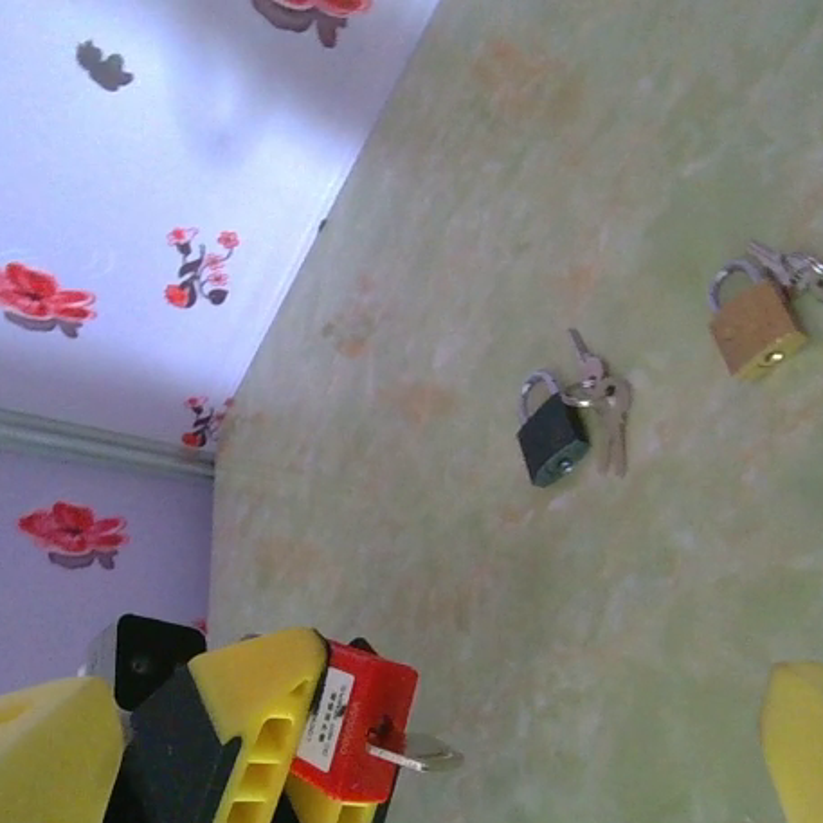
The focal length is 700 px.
(1) After the red padlock @ (368, 692) and the brass padlock @ (755, 328) trade places, the brass padlock @ (755, 328) ends up on which side of where it started in the image, right or left?
Solution: left
(2) If the camera fired its flash, would the dark padlock @ (551, 436) catch less of that light than the red padlock @ (368, 692)?
Solution: yes
(3) Which way does the dark padlock @ (551, 436) slide in the picture if it's pulled away from the red padlock @ (368, 692), right or left?
Solution: right
(4) After mirroring the image left-to-right, would the brass padlock @ (755, 328) sit to the left or right of the dark padlock @ (551, 436)?
Solution: left
